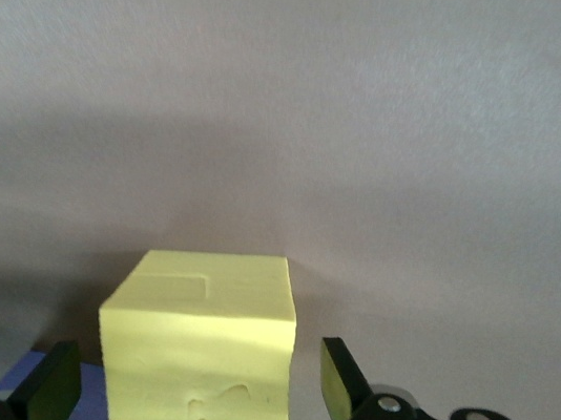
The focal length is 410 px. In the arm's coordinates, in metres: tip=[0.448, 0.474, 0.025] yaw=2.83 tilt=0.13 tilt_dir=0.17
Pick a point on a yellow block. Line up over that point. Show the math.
Yellow block: pixel (199, 364)
Going straight down, the gripper lands at: (200, 345)
Error right in the picture ≈ 0.006 m
Error up in the picture ≈ 0.016 m (measured parallel to the ground, though from here the point appears below the landing spot)
Picture right, in the arm's axes = (cos(yaw), sin(yaw)) = (cos(2.83), sin(2.83)) = (-0.952, 0.307)
Picture up, in the arm's axes = (-sin(yaw), cos(yaw)) = (-0.307, -0.952)
Move = error right * picture right + error up * picture up = 0.006 * (-0.952, 0.307) + 0.016 * (-0.307, -0.952) = (-0.011, -0.013) m
Target = tip + move = (0.448, 0.474) + (-0.011, -0.013) = (0.437, 0.461) m
Distance to move = sqrt((-0.011)^2 + (-0.013)^2) = 0.017 m
Lined up to begin with (within 0.02 m)? 0.017 < 0.02, so yes
